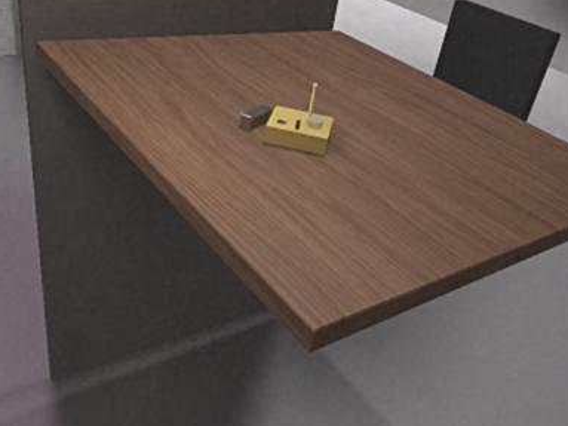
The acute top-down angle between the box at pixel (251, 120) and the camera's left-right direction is 59 deg.
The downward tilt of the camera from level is 31 deg.
